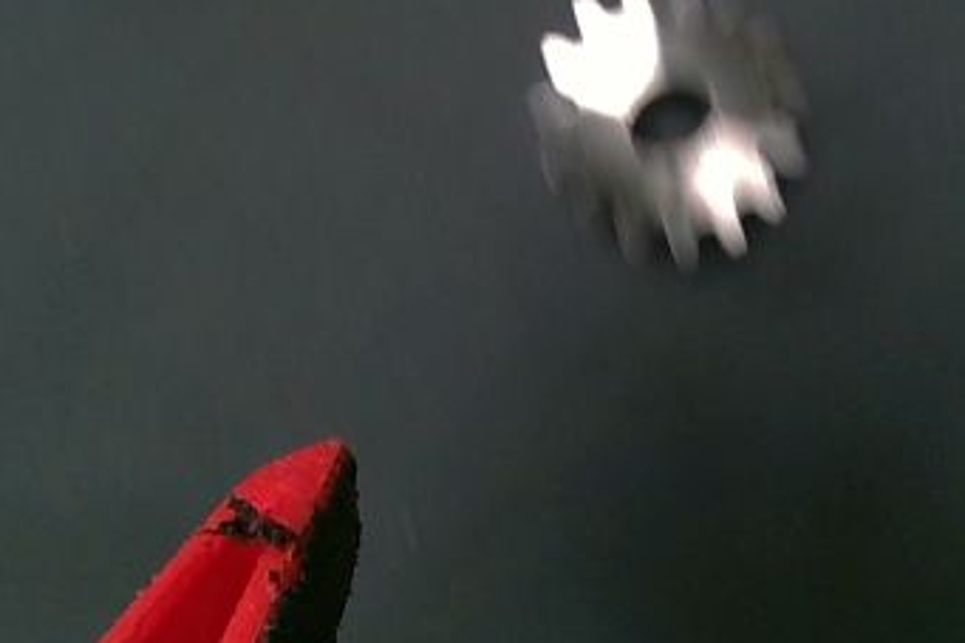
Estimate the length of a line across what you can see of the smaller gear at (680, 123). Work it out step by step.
Actual size ≈ 5.5 cm
Endpoints: (580, 30), (782, 217)
Size in pixels = √((782 − 580)² + (217 − 30)²) = 275 px
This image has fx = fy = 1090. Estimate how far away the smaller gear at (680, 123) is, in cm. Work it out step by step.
Depth = focal length × actual size / size in pixels = 1090 × 5.5 / 275 = 21.8 cm
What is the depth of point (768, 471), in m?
0.23
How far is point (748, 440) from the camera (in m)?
0.23
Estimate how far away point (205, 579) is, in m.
0.07
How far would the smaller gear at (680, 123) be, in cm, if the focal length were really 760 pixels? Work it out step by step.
Depth = focal length × actual size / size in pixels = 760 × 5.5 / 275 = 15.2 cm
